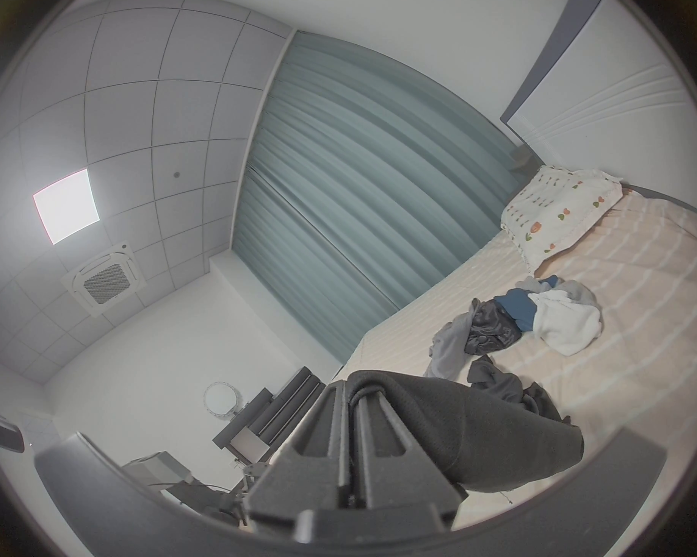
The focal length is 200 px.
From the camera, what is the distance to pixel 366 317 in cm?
232.5

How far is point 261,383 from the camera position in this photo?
2.615 meters

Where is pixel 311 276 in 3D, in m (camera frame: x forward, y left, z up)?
(2.486, 0.475, 0.024)

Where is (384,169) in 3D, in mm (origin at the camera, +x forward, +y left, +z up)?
(1468, -296, 888)

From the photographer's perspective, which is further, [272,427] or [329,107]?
[272,427]

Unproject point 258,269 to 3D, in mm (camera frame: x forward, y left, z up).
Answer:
(3077, 1488, 145)

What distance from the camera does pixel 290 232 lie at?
2311 mm

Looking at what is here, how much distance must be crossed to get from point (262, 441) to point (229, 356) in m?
1.333

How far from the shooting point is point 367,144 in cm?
142.9

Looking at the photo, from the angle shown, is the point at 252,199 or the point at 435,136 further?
the point at 252,199

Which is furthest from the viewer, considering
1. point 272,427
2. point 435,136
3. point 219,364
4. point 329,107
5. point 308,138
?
point 219,364

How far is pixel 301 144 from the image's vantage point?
1692mm

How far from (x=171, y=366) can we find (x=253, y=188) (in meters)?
2.805

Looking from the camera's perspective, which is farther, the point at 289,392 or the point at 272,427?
the point at 289,392

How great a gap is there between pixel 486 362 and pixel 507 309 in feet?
0.485

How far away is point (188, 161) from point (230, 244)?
1829 mm

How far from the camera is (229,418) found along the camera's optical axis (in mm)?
2120

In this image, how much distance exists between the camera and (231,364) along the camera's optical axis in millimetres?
2563

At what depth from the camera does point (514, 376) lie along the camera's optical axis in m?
0.327

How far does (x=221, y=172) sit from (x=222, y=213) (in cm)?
71.2

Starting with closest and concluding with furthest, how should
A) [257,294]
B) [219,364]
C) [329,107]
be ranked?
1. [329,107]
2. [219,364]
3. [257,294]

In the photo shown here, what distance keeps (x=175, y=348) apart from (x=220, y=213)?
214.3cm

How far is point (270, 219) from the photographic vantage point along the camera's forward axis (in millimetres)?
2384
